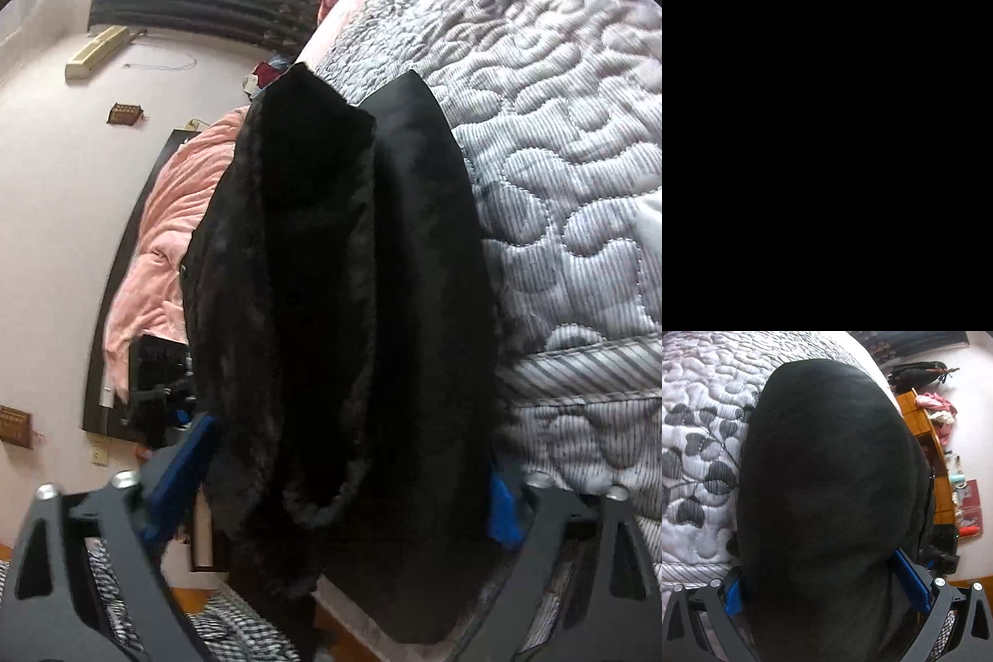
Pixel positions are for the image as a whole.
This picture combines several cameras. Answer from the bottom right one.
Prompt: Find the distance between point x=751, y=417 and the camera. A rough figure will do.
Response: Relative to the camera, point x=751, y=417 sits at a depth of 11 centimeters.

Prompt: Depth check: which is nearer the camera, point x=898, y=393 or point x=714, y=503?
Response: Looking at point x=898, y=393 and point x=714, y=503, the camera sits closer to point x=714, y=503.

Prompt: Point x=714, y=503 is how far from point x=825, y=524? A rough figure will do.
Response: A string stretched from point x=825, y=524 to point x=714, y=503 would measure 7 centimeters.

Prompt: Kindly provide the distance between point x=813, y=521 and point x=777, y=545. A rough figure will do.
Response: The real-world distance between point x=813, y=521 and point x=777, y=545 is approximately 2 centimeters.

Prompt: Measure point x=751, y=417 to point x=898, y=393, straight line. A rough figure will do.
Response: Taking depth into account, point x=751, y=417 and point x=898, y=393 are 259 centimeters apart.

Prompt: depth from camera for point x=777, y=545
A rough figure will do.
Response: From the look of it, point x=777, y=545 is 8 centimeters from the camera.

